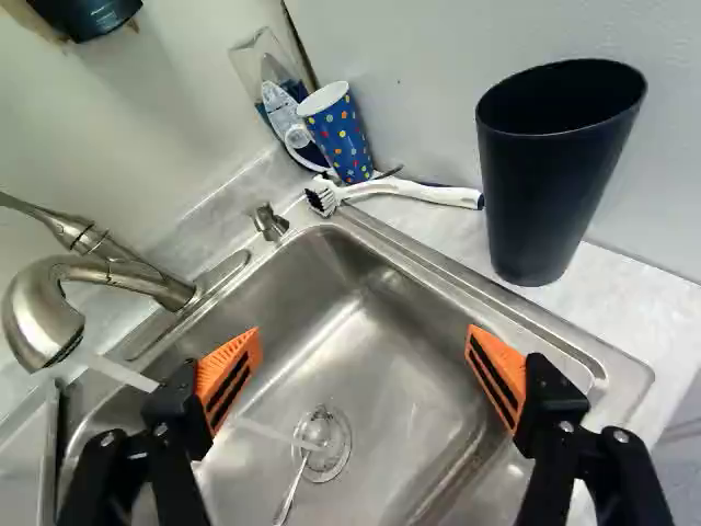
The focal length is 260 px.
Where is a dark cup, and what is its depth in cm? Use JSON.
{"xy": [561, 164], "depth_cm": 14.8}
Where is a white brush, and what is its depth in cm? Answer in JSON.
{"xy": [411, 191], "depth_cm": 38.8}
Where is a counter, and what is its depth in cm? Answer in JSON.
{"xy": [630, 318], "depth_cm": 21.7}
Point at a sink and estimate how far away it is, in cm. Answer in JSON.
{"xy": [383, 329], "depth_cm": 51.4}
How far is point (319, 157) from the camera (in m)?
0.46
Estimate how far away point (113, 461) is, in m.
0.09
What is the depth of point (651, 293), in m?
0.22
